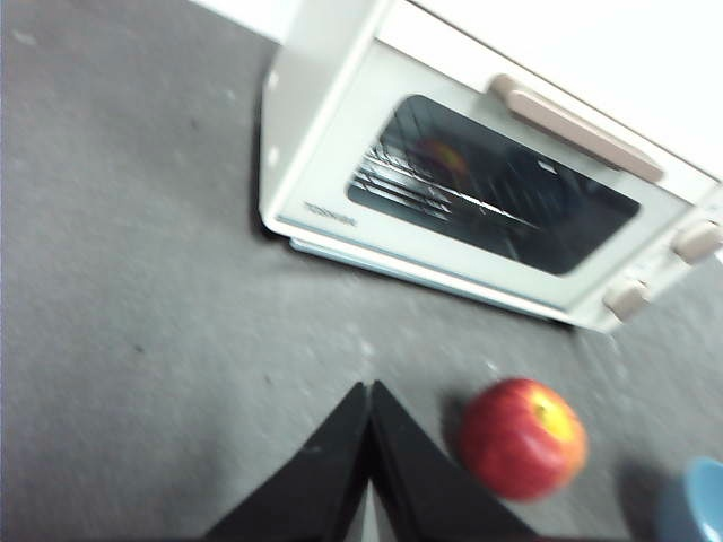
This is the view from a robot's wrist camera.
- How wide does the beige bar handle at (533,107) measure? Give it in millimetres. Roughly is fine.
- 18 millimetres
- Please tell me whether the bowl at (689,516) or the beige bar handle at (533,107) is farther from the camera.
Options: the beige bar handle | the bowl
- the bowl
